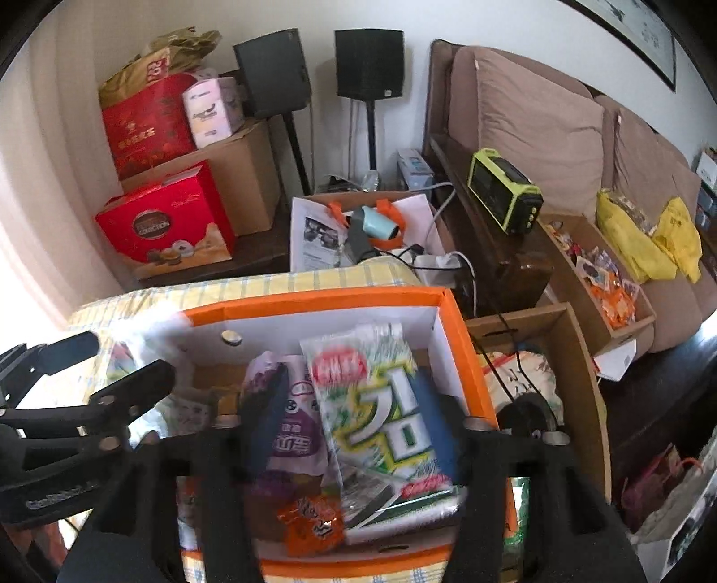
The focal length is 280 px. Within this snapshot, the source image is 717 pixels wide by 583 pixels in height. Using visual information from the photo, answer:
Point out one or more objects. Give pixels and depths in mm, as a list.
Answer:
- purple grape jelly pouch (291,430): 183 mm
- orange snack packet (311,525): 127 mm
- brown sofa (537,125): 505 mm

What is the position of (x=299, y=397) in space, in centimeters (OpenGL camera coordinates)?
(-3.9, -7.5, -19.6)

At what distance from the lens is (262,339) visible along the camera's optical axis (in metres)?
0.23

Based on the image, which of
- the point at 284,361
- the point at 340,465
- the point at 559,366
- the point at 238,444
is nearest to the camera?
the point at 238,444

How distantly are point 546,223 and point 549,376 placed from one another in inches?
17.43

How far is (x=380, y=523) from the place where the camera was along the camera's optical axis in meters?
0.09

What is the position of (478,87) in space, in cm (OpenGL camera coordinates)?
(34.8, 57.4, -53.0)

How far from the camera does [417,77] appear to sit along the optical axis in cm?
68.5

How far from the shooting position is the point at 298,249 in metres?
0.55

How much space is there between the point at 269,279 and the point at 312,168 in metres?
0.67

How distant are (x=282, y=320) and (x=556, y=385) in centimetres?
42.3

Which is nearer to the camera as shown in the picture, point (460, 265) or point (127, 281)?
point (460, 265)

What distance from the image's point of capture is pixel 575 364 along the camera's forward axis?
0.30 metres

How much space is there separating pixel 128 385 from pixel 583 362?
18.45 inches

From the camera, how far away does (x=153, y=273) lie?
59.7 cm

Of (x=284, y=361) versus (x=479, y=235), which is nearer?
(x=284, y=361)

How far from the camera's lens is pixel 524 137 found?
52.3 cm

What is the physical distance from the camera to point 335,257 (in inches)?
23.16
